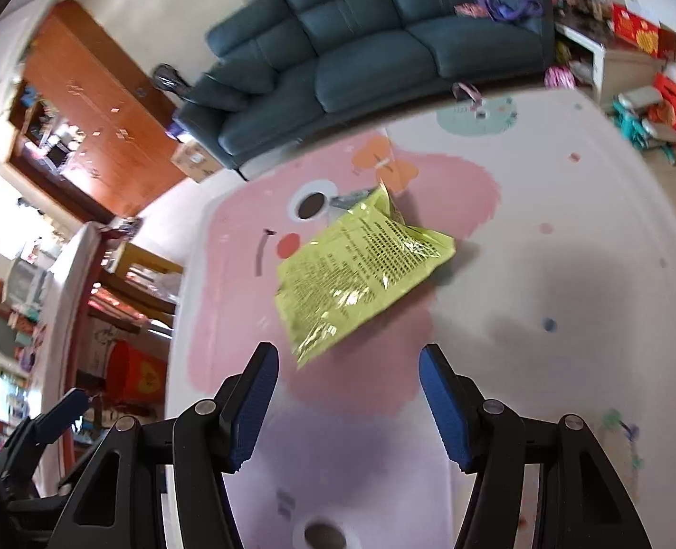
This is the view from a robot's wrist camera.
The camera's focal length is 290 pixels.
further back: the dark blue sofa located at 359,43 or the cartoon tablecloth located at 549,218:
the dark blue sofa
z offset the spot at pixel 143,180 from the spot at pixel 172,247:
42.2 centimeters
closer one (the spot at pixel 443,151, the crumpled yellow-green snack wrapper located at 359,271):
the crumpled yellow-green snack wrapper located at 359,271
farther from camera (the spot at pixel 247,383 vs the spot at pixel 309,140):
the spot at pixel 309,140
camera-to-spot at pixel 526,284 distance:
20.3 centimeters
